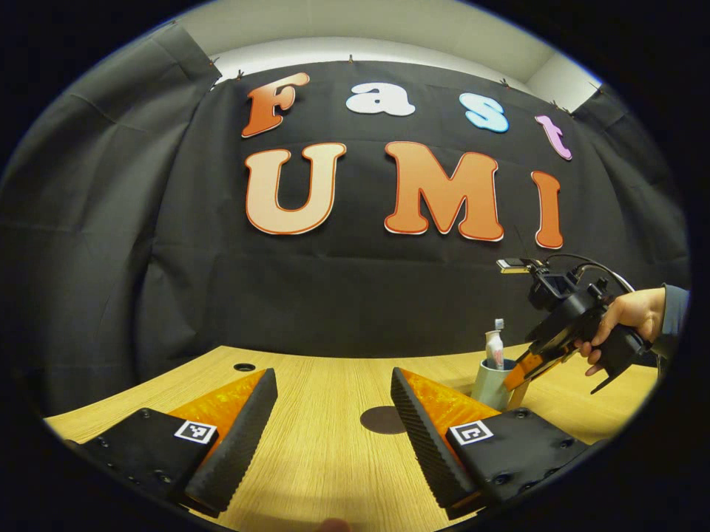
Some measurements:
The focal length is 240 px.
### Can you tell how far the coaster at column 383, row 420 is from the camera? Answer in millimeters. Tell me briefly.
The z-distance from the camera to the coaster at column 383, row 420 is 320 millimeters.

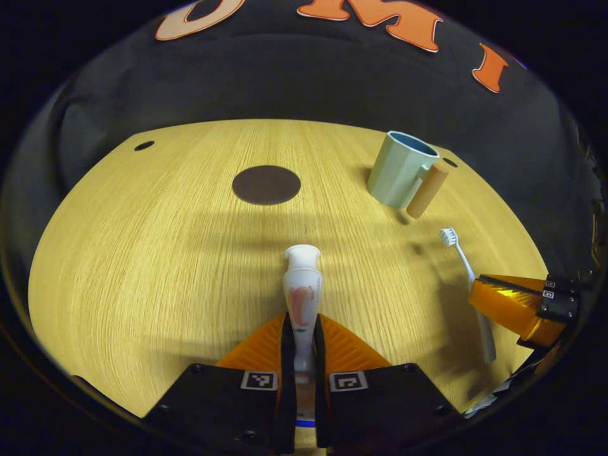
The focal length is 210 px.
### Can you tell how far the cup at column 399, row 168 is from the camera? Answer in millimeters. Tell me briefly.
The z-distance from the camera to the cup at column 399, row 168 is 220 millimeters.

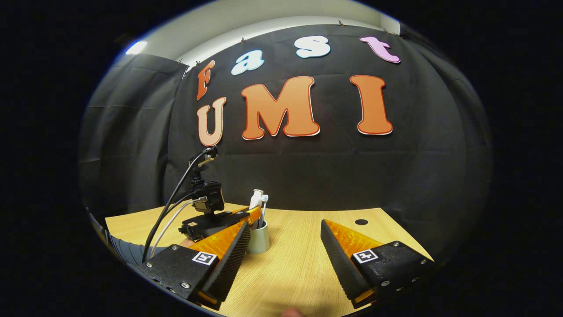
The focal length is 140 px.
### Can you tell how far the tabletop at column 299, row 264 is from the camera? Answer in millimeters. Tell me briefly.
The z-distance from the camera to the tabletop at column 299, row 264 is 247 millimeters.

